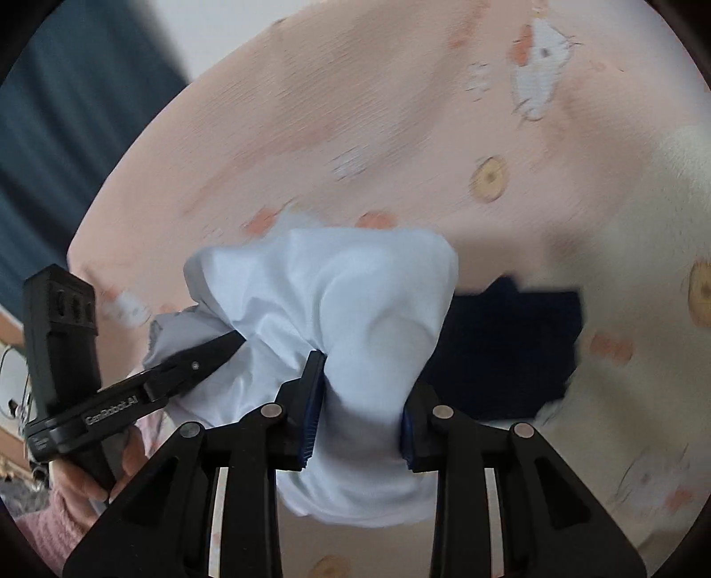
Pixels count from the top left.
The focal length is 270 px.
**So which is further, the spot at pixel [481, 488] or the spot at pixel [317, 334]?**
the spot at pixel [317, 334]

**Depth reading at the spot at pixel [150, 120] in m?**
around 0.33 m

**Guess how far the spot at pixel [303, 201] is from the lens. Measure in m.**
around 0.46 m

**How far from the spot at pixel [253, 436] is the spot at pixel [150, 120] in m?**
around 0.59 m

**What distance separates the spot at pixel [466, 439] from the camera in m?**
around 0.07 m

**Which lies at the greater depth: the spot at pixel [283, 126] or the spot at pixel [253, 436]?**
the spot at pixel [283, 126]

